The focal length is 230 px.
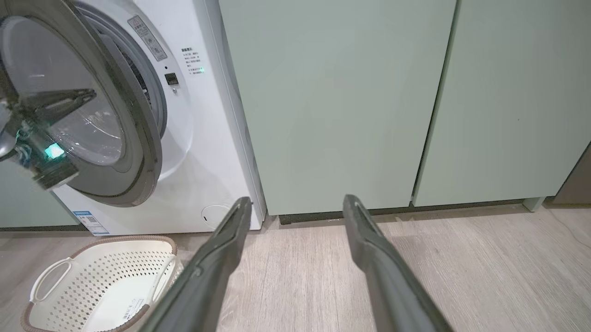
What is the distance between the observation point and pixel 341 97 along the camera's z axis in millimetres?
483

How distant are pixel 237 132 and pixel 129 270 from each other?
51.0cm

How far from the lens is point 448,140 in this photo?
54.1 cm

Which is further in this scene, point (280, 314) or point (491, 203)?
point (491, 203)

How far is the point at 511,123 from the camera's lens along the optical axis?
51.4cm

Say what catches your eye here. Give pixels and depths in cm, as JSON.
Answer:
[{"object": "washing machine door", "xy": [145, 142], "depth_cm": 40.9}, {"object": "basket", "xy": [111, 272], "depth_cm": 61.5}]

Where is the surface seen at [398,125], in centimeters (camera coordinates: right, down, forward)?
(23.9, -9.7, 52.1)

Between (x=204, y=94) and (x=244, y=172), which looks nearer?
(x=204, y=94)

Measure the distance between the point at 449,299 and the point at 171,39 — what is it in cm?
81.8

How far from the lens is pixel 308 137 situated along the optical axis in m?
0.538

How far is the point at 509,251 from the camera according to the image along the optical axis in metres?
0.601

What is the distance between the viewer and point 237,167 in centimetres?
58.3

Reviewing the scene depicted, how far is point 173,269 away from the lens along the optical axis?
1.641ft

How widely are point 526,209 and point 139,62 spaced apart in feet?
3.874

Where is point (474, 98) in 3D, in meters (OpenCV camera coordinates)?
(0.394, -0.151, 0.483)

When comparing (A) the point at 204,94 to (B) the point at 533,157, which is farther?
(B) the point at 533,157

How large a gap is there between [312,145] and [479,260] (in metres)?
0.549

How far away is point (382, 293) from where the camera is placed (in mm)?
65
